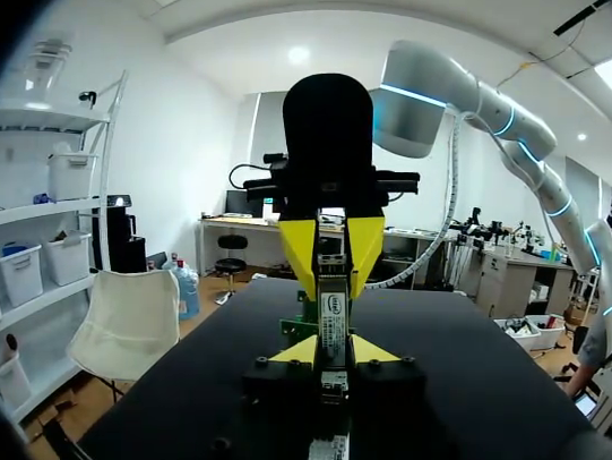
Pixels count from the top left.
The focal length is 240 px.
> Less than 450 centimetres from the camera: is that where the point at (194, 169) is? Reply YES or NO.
YES
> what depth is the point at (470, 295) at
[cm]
188.8 centimetres, roughly.
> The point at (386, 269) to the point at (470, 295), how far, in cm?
~102.6 centimetres
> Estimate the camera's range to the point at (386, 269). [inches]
The depth is 103.6 inches.
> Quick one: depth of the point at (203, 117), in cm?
The depth is 248.1 centimetres.
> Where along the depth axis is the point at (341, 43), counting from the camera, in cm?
The depth is 178.6 centimetres.
